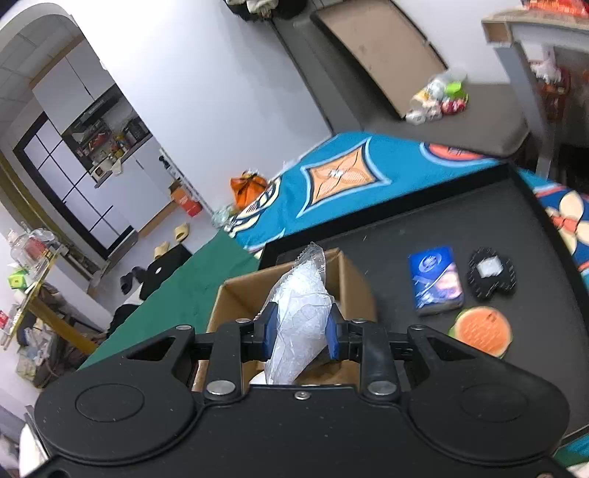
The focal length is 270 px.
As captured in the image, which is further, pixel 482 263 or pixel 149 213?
pixel 149 213

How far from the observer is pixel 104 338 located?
129.9 cm

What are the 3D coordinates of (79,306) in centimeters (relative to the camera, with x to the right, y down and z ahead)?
(-138.9, 40.2, 126.1)

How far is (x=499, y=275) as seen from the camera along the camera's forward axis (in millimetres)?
222

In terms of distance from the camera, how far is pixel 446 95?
58.3 cm

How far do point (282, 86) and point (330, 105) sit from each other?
0.994ft

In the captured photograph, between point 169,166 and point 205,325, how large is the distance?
1.428 meters

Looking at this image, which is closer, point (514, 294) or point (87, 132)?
point (514, 294)

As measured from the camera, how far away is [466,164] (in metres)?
0.364

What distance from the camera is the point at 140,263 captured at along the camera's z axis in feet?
6.549

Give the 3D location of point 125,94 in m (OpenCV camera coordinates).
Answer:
(-0.886, -0.741, 1.018)

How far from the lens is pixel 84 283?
7.262 feet

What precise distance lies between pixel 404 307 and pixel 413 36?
0.873 metres

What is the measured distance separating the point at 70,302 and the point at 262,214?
1.510 m

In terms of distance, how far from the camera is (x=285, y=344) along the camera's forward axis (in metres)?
0.123

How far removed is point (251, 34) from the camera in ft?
3.833

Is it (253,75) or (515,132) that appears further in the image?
(253,75)

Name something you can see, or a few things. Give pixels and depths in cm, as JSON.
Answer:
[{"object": "black tabletop", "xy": [459, 224], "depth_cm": 30.5}, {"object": "watermelon-slice plush", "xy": [482, 331], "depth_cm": 19.1}, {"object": "blue packet", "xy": [436, 281], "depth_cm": 25.7}]
